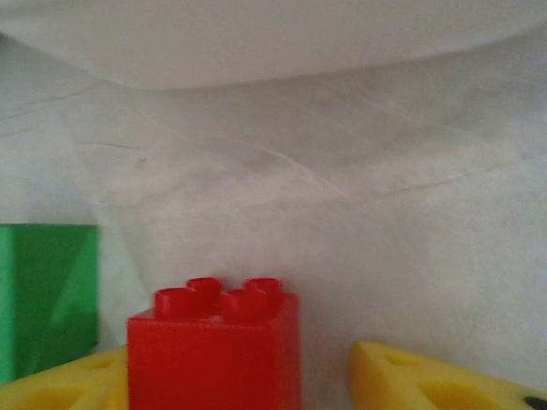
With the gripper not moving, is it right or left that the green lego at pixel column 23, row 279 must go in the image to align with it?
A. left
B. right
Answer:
B
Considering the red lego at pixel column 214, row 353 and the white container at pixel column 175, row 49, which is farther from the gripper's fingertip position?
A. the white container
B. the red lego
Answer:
A
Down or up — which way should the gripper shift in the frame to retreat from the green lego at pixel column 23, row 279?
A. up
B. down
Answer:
B
